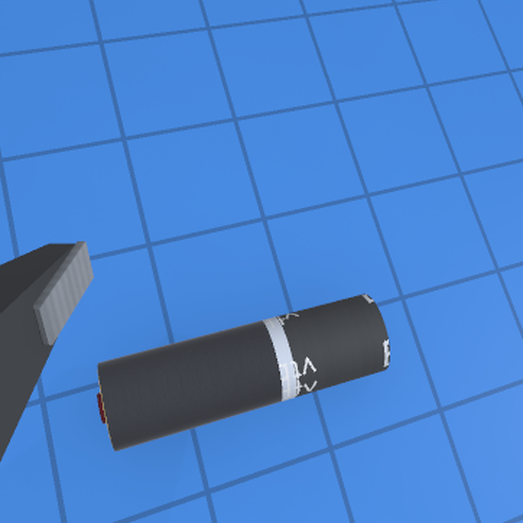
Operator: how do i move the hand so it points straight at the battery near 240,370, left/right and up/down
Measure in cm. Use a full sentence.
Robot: The planar move that aligns the end effector with the battery near 240,370 is 2 centimeters to the left and 5 centimeters down.
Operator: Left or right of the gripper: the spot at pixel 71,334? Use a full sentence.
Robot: Horizontally, the spot at pixel 71,334 is offset from the gripper to the left.
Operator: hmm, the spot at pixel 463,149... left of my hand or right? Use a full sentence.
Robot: Aligning the TCP with the spot at pixel 463,149 requires a shift to the right.
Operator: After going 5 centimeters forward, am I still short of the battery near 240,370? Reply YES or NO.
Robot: NO
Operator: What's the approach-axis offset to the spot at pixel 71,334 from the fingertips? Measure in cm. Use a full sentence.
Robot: Depth-wise, along the approach, the spot at pixel 71,334 lies in front of the fingers by 4 centimeters.
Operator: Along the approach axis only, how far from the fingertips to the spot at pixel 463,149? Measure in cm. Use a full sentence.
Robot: Depth-wise, along the approach, the spot at pixel 463,149 lies in front of the fingers by 11 centimeters.
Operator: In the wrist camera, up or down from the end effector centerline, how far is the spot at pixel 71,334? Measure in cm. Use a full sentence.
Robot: In the wrist camera image, the vertical offset of the spot at pixel 71,334 from the gripper's pointing line is 5 centimeters down.
